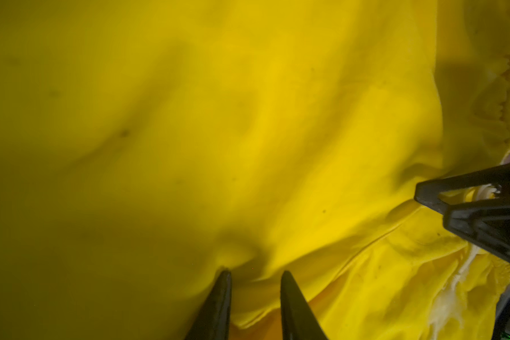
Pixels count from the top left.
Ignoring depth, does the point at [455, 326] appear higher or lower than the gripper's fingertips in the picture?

The point at [455, 326] is lower in the picture.

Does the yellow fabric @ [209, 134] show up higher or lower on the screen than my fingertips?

In the picture, the yellow fabric @ [209, 134] appears higher than the fingertips.

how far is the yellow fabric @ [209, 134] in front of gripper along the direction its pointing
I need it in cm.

2.1 cm or so.

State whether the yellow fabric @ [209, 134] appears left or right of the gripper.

Confirmed: left.

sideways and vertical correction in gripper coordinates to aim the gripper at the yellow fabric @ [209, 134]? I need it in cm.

Move 2.0 cm left and 6.4 cm up.

